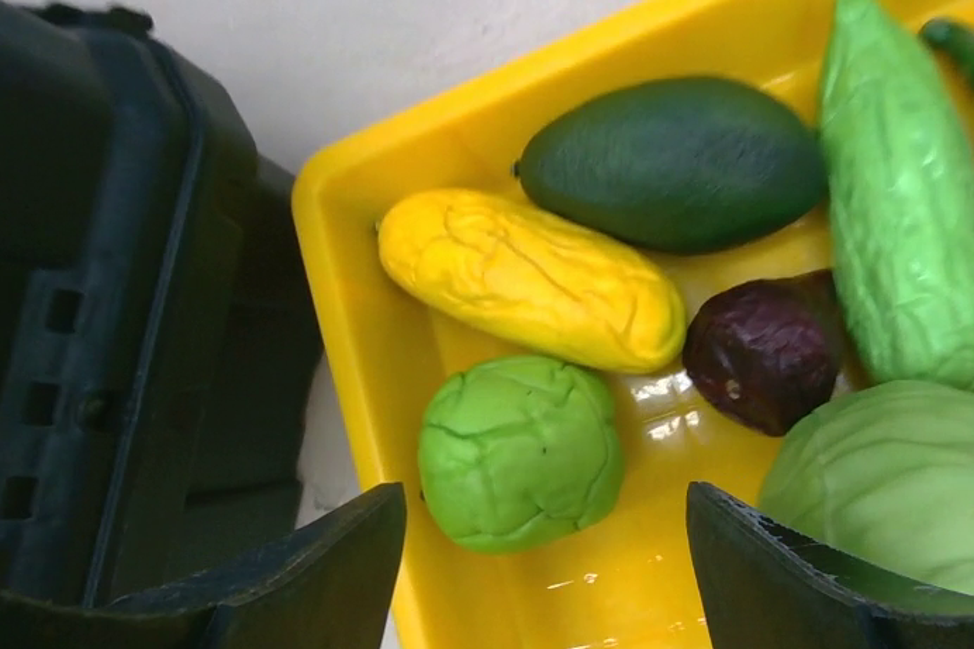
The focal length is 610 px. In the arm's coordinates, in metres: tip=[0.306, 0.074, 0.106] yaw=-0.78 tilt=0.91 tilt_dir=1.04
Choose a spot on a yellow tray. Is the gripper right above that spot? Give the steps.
Yellow tray: at (583, 606)
Where the gripper would land: (584, 480)
Error right in the picture ≈ -0.014 m
Error up in the picture ≈ -0.052 m
Picture right, in the arm's axes = (cos(yaw), sin(yaw)) = (cos(-0.78), sin(-0.78)) = (0.711, -0.703)
Picture up, in the arm's axes = (-sin(yaw), cos(yaw)) = (0.703, 0.711)
Move = error right × picture right + error up × picture up = -0.014 × (0.711, -0.703) + (-0.052) × (0.703, 0.711) = (-0.047, -0.027) m
Target = tip + move = (0.306, 0.074) + (-0.047, -0.027) = (0.259, 0.047) m
Distance to move = √((-0.047)² + (-0.027)²) = 0.054 m
Lined up (within 0.02 m)? 0.054 ≥ 0.02, so no
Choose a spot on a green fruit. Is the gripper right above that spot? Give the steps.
Green fruit: at (679, 162)
Where the gripper would land: (584, 480)
Error right in the picture ≈ 0.032 m
Error up in the picture ≈ 0.097 m
Picture right, in the arm's axes = (cos(yaw), sin(yaw)) = (cos(-0.78), sin(-0.78)) = (0.711, -0.703)
Picture up, in the arm's axes = (-sin(yaw), cos(yaw)) = (0.703, 0.711)
Move = error right × picture right + error up × picture up = 0.032 × (0.711, -0.703) + 0.097 × (0.703, 0.711) = (0.091, 0.046) m
Target = tip + move = (0.306, 0.074) + (0.091, 0.046) = (0.397, 0.120) m
Distance to move = √(0.091² + 0.046²) = 0.102 m
Lined up (within 0.02 m)? 0.102 ≥ 0.02, so no
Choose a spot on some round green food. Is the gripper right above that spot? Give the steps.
Round green food: at (521, 458)
Where the gripper would land: (584, 480)
Error right in the picture ≈ -0.017 m
Error up in the picture ≈ 0.007 m
Picture right, in the arm's axes = (cos(yaw), sin(yaw)) = (cos(-0.78), sin(-0.78)) = (0.711, -0.703)
Picture up, in the arm's axes = (-sin(yaw), cos(yaw)) = (0.703, 0.711)
Move = error right × picture right + error up × picture up = -0.017 × (0.711, -0.703) + 0.007 × (0.703, 0.711) = (-0.007, 0.017) m
Target = tip + move = (0.306, 0.074) + (-0.007, 0.017) = (0.299, 0.091) m
Distance to move = √((-0.007)² + 0.017²) = 0.018 m
Lined up (within 0.02 m)? 0.018 < 0.02, so yes
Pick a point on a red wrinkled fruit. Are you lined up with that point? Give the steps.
Red wrinkled fruit: at (766, 337)
Where the gripper would land: (584, 480)
Error right in the picture ≈ 0.055 m
Error up in the picture ≈ 0.043 m
Picture right, in the arm's axes = (cos(yaw), sin(yaw)) = (cos(-0.78), sin(-0.78)) = (0.711, -0.703)
Picture up, in the arm's axes = (-sin(yaw), cos(yaw)) = (0.703, 0.711)
Move = error right × picture right + error up × picture up = 0.055 × (0.711, -0.703) + 0.043 × (0.703, 0.711) = (0.069, -0.008) m
Target = tip + move = (0.306, 0.074) + (0.069, -0.008) = (0.375, 0.066) m
Distance to move = √(0.069² + (-0.008)²) = 0.069 m
Lined up (within 0.02 m)? 0.069 ≥ 0.02, so no
